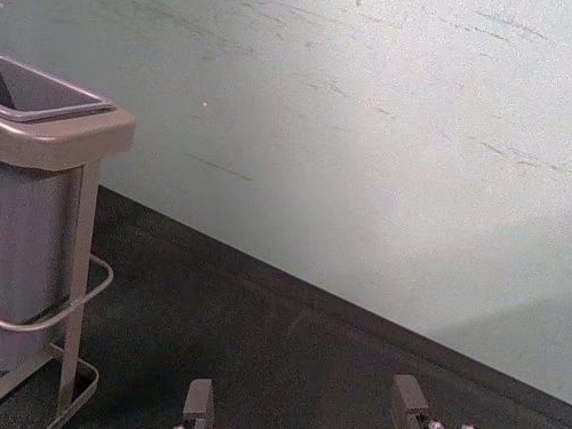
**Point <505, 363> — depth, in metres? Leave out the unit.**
0.722

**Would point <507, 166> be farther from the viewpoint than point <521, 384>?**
Yes.

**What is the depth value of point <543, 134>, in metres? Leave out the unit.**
0.600

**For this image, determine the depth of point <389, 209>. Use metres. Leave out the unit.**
0.692

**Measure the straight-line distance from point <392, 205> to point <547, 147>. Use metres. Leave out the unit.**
0.215

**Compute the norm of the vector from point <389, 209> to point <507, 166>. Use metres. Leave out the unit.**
0.171

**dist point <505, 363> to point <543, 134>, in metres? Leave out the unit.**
0.364

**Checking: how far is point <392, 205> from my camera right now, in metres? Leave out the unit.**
0.689

